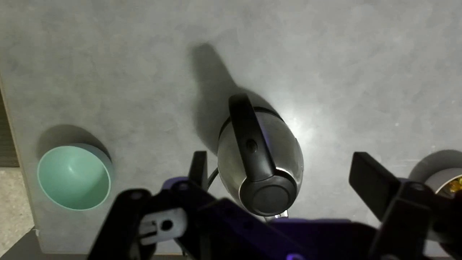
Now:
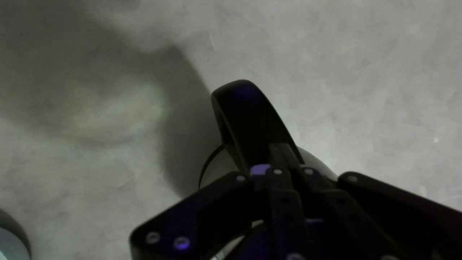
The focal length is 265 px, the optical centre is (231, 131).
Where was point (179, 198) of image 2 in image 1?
[204, 145]
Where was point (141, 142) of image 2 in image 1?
[183, 104]
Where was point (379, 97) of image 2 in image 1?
[358, 89]
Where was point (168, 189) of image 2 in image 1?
[198, 136]
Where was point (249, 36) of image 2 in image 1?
[266, 34]
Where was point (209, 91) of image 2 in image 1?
[230, 75]
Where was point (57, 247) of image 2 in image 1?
[127, 163]
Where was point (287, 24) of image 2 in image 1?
[296, 27]
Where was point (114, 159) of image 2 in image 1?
[165, 112]
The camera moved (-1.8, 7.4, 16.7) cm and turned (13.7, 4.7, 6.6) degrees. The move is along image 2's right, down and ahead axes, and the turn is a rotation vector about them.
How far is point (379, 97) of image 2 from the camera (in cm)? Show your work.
In image 1: (358, 89)
Lens distortion: small
With the camera's turn undone = (358, 89) rotated by (-13.7, -4.7, -6.6) degrees = (329, 141)
Shift in x = 329 − 379 = -50 px
Pixels from centre = 329 − 231 = 98 px
Depth = (focal length × move right − pixels from centre × move ahead) / shift = (265 × (-1.8) − 98 × 16.7) / (-50) = (-477 − 1636.6) / (-50) = -2113.6 / (-50) = 42.3 cm
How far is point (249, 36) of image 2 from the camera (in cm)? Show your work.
In image 1: (266, 34)
Lens distortion: small
With the camera's turn undone = (266, 34) rotated by (-13.7, -4.7, -6.6) degrees = (236, 100)
Shift in y = 100 − 36 = 64 px
Pixels from centre = 100 − 131 = -31 px
Depth = (focal length × move down − pixels from centre × move ahead) / shift = (265 × 7.4 − (-31) × 16.7) / 64 = (1961 − (-517.7)) / 64 = 2478.7 / 64 = 38.7 cm
